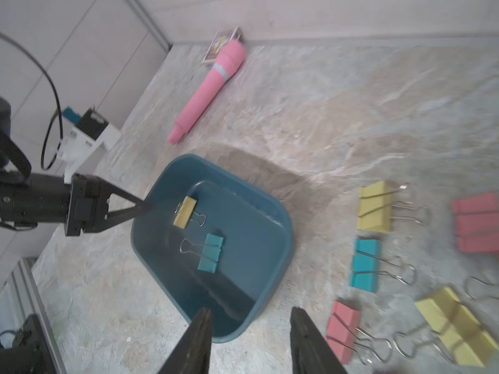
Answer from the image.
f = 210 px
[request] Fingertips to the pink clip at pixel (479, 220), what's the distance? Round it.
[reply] Something like 24 centimetres.
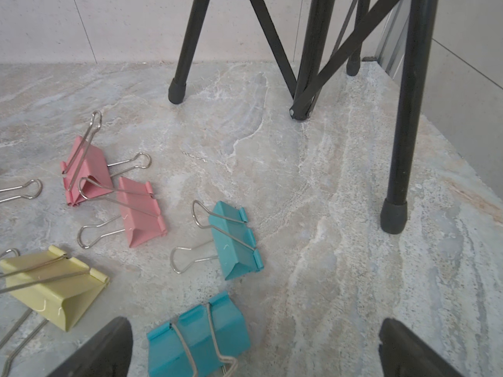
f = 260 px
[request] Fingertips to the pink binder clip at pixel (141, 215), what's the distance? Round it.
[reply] Something like 13 centimetres.
